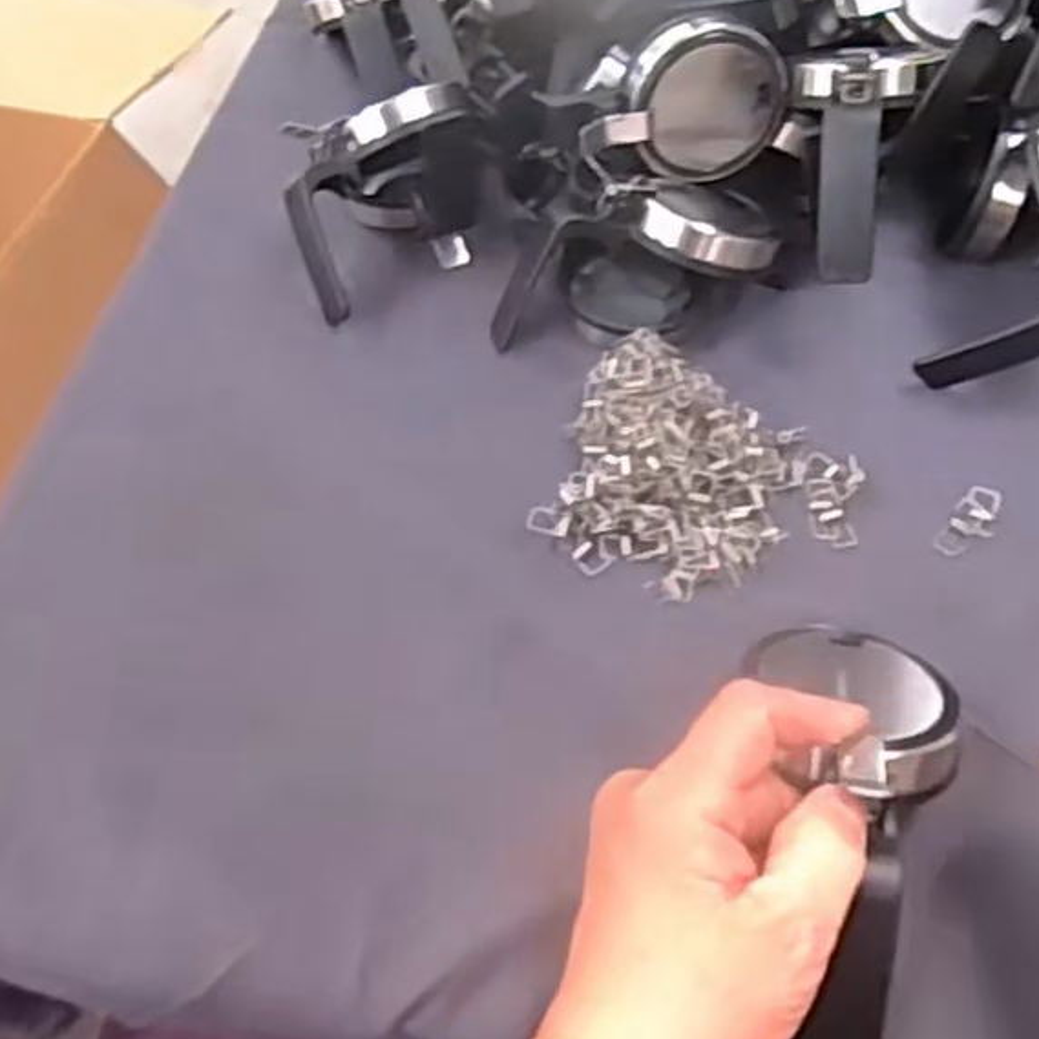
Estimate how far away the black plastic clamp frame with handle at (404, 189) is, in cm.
53.1
